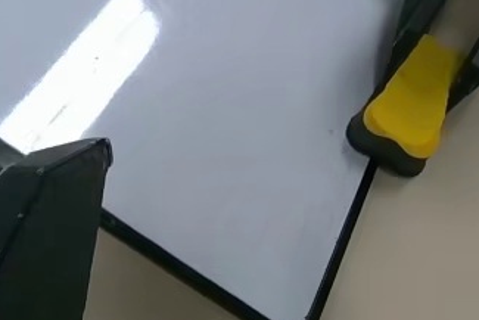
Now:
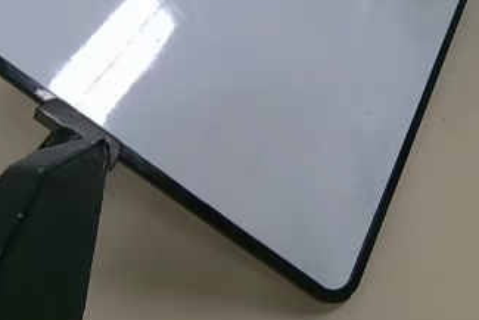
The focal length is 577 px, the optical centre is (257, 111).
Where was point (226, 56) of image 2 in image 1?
[173, 76]
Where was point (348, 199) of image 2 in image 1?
[307, 229]
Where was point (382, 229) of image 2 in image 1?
[345, 259]
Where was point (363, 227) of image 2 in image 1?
[323, 259]
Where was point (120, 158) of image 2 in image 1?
hidden
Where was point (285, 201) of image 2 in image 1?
[236, 233]
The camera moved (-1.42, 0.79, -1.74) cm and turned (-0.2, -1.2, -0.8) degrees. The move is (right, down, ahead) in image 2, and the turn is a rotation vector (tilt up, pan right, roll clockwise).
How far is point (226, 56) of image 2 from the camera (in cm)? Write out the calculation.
In image 1: (173, 76)
Lens distortion: small
Corrected for the turn = (173, 76) rotated by (0.2, 1.2, 0.8) degrees = (186, 73)
Shift in x = 186 − 226 = -40 px
Pixels from centre = 186 − 257 = -71 px
Depth = (focal length × move right − pixels from centre × move ahead) ÷ shift = (577 × (-1.42) − (-71) × (-1.74)) ÷ (-40) = (-819.34 − 123.54) ÷ (-40) = -942.88 ÷ (-40) = 23.6 cm
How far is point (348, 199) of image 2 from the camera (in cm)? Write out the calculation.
In image 1: (307, 229)
Lens distortion: small
Corrected for the turn = (307, 229) rotated by (0.2, 1.2, 0.8) degrees = (318, 228)
Shift in x = 318 − 348 = -30 px
Pixels from centre = 318 − 257 = 61 px
Depth = (focal length × move right − pixels from centre × move ahead) ÷ shift = (577 × (-1.42) − 61 × (-1.74)) ÷ (-30) = (-819.34 − (-106.14)) ÷ (-30) = -713.2 ÷ (-30) = 23.8 cm
